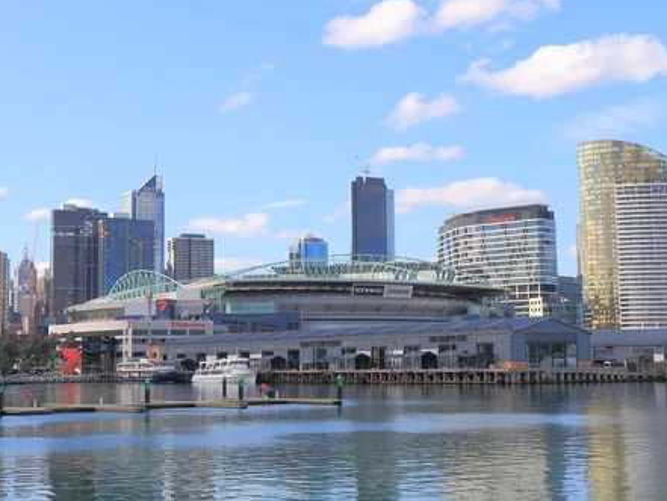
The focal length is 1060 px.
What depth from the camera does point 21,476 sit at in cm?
5487

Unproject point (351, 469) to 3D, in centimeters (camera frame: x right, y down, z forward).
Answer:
(94, 1133, 5487)

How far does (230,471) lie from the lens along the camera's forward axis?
5506cm

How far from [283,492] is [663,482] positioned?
1739 cm

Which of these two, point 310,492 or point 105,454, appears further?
point 105,454

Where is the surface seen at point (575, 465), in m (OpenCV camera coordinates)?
(12.63, 11.22, 55.02)

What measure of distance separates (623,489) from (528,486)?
4203mm

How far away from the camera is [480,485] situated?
158 feet

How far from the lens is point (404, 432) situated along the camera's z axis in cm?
7719

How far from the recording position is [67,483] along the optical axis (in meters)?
51.5

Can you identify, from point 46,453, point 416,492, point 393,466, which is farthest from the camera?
point 46,453

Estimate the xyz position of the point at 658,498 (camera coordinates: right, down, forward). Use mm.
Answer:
(13484, 10296, 43571)

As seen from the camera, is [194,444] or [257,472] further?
[194,444]

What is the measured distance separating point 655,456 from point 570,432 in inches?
650

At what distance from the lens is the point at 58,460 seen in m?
61.1

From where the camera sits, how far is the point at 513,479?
50.2m

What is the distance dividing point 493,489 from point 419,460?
11.6 m

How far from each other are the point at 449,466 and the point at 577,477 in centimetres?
743

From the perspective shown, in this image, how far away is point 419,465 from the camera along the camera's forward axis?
5616 cm

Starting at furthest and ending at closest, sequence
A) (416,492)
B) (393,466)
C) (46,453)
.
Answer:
1. (46,453)
2. (393,466)
3. (416,492)

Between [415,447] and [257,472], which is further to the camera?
[415,447]

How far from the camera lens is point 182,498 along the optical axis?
4611 cm

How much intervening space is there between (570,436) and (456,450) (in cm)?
1176
